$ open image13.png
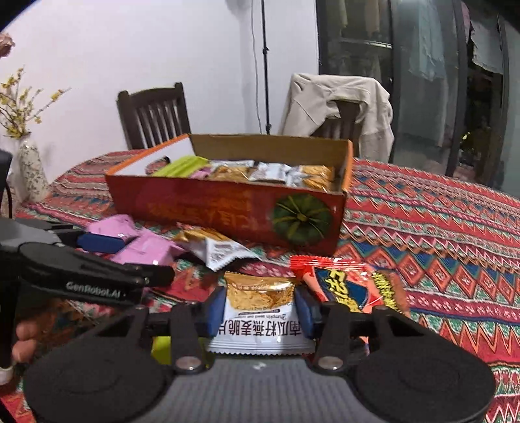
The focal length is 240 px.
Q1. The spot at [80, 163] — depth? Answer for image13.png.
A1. 63.9cm

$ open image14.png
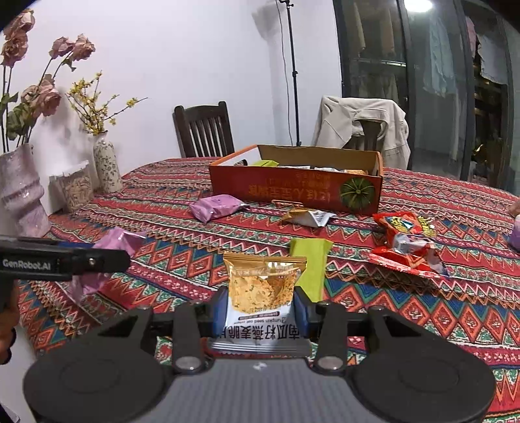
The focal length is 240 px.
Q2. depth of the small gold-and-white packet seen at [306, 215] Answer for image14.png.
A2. 34.4cm

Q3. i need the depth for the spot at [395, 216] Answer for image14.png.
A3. 31.0cm

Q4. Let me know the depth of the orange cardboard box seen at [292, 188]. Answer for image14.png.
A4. 40.2cm

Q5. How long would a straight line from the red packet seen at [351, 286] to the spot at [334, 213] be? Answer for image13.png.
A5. 8.7cm

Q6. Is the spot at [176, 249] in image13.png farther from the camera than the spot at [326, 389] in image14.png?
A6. yes

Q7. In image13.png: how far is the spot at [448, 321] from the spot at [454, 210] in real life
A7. 24.4cm

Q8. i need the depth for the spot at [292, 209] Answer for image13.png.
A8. 21.4cm

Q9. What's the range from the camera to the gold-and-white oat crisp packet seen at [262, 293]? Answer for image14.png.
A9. 13.2cm

